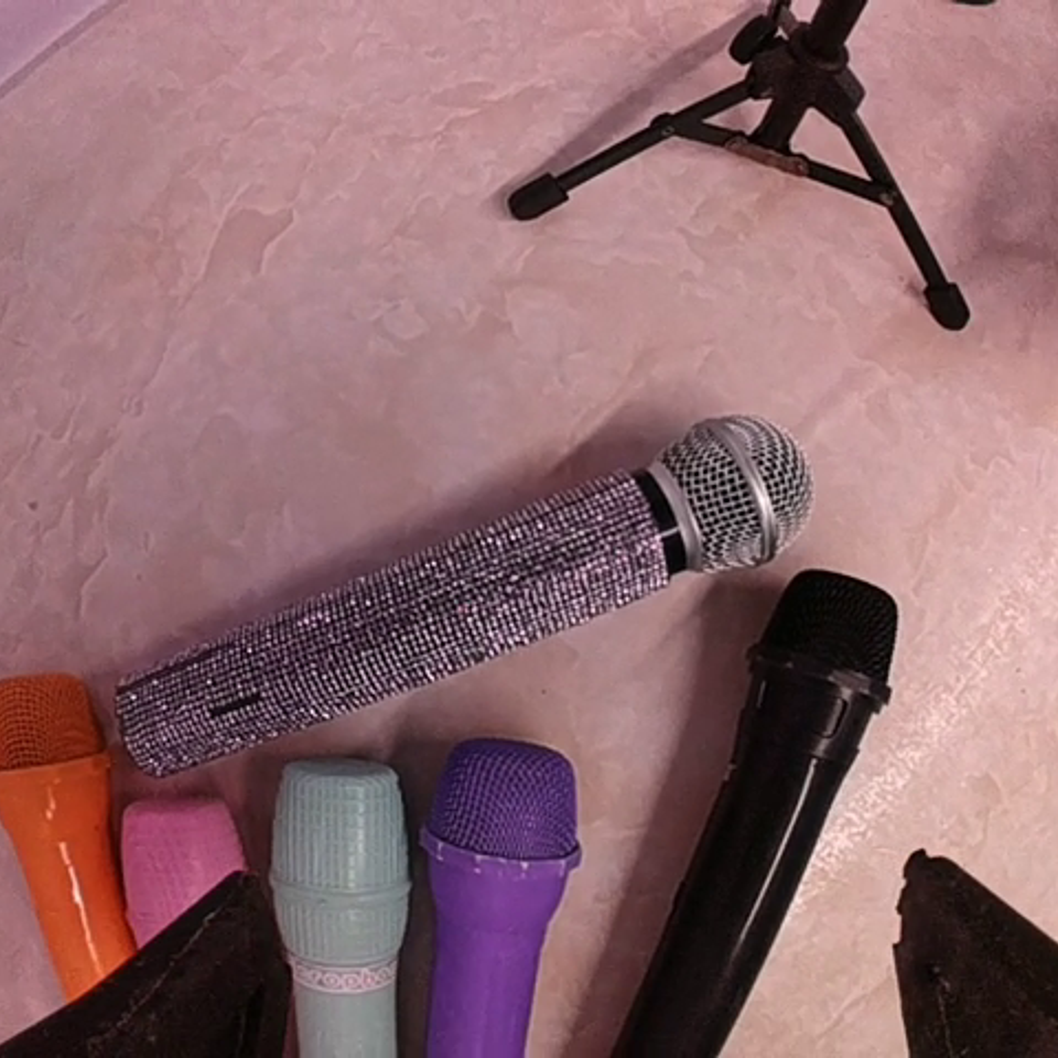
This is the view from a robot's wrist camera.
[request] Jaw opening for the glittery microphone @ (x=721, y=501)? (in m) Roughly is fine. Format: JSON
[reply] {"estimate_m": 0.04}
